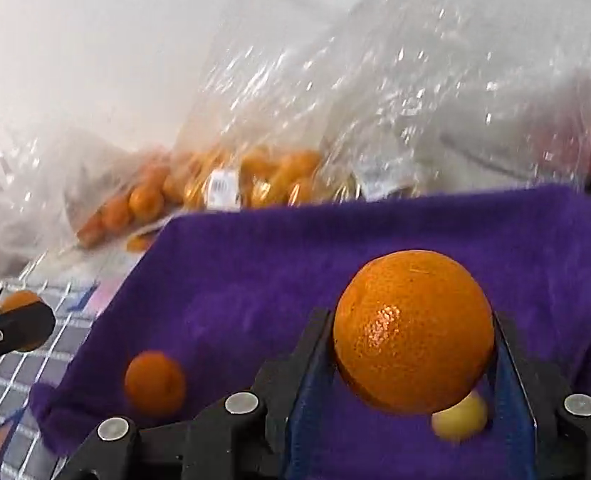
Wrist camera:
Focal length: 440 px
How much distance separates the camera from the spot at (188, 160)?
46 centimetres, roughly.
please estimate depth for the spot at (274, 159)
I'd say 40 centimetres.
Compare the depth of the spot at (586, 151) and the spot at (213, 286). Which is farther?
Probably the spot at (213, 286).
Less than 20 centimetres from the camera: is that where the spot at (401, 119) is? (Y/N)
N.
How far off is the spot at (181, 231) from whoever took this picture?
The depth is 37 centimetres.
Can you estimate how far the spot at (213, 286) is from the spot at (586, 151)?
roughly 29 centimetres
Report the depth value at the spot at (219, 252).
36 centimetres, roughly.
